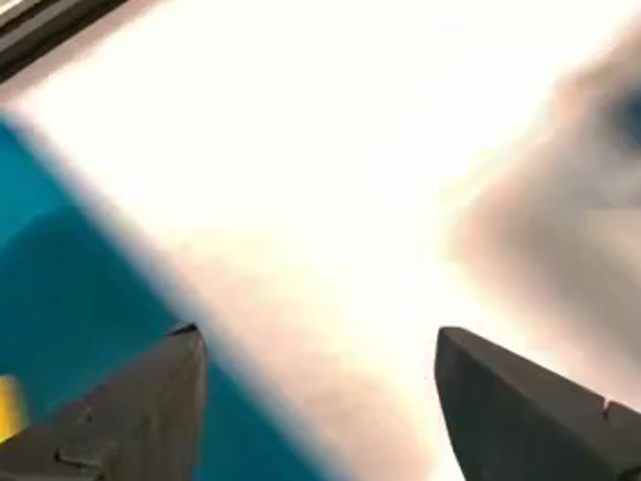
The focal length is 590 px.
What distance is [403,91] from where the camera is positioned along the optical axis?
12.14 inches

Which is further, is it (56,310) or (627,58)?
(627,58)

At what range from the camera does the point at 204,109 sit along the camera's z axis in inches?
11.72

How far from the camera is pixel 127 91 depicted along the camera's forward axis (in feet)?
0.978

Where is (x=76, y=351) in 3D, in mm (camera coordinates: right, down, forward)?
(-110, 50, 255)

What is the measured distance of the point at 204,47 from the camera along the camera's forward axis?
12.19 inches

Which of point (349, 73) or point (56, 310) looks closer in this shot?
point (56, 310)

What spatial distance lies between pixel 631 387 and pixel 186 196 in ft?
0.720

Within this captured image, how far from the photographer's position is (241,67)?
30.7 cm

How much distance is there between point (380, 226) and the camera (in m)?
0.284

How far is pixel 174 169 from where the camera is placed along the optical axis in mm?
286

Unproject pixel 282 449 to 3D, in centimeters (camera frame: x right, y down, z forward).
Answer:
(-1.7, 8.9, 24.9)

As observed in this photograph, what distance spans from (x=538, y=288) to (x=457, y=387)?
0.196m

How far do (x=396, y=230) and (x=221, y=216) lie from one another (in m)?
0.084

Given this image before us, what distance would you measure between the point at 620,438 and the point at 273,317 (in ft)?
0.677

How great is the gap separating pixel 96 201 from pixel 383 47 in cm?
17.0

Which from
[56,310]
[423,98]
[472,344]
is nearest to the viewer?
[472,344]

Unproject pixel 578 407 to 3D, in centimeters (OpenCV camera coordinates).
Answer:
(3.2, 2.1, 7.6)

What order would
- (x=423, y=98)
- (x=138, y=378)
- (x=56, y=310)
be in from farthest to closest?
(x=423, y=98) > (x=56, y=310) > (x=138, y=378)

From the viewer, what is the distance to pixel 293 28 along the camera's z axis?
0.317 m

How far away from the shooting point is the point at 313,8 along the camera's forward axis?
32.2cm

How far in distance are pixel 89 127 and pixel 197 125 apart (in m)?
0.056

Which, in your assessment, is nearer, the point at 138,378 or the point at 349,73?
the point at 138,378
